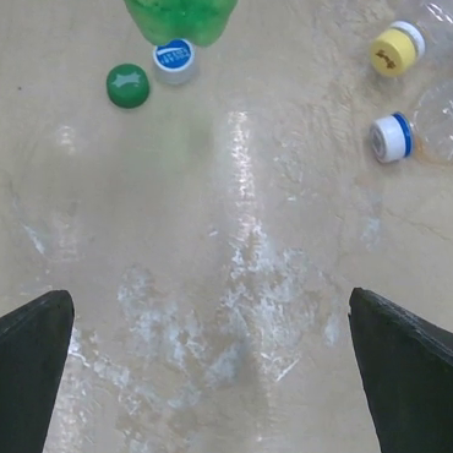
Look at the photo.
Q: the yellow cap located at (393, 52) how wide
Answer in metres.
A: Approx. 0.030 metres.
